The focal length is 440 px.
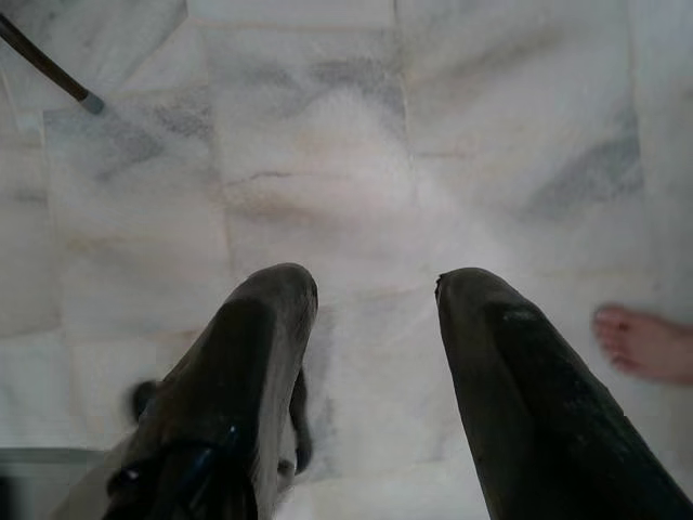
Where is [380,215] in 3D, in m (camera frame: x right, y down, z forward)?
(0.051, -0.061, 0.630)

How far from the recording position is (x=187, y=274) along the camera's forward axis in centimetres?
64.9

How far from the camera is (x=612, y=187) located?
61.3cm

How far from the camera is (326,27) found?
2.105ft

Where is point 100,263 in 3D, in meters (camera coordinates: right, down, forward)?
(-0.371, 0.010, 0.660)

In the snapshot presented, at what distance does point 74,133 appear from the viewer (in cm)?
66.4

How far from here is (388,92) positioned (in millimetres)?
634

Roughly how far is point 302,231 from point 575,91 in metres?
0.439

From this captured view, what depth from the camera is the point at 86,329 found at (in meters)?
0.661

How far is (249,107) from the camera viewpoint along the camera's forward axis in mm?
647

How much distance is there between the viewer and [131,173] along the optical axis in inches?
25.91

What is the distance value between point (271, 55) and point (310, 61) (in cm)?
5.9

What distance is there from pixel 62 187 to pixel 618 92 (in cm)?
83.3

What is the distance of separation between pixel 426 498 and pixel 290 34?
0.705 m

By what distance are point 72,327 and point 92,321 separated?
35 mm

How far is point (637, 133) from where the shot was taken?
612 mm

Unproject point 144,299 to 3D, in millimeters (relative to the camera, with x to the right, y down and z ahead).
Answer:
(-300, 63, 654)

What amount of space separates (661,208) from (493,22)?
0.356 meters
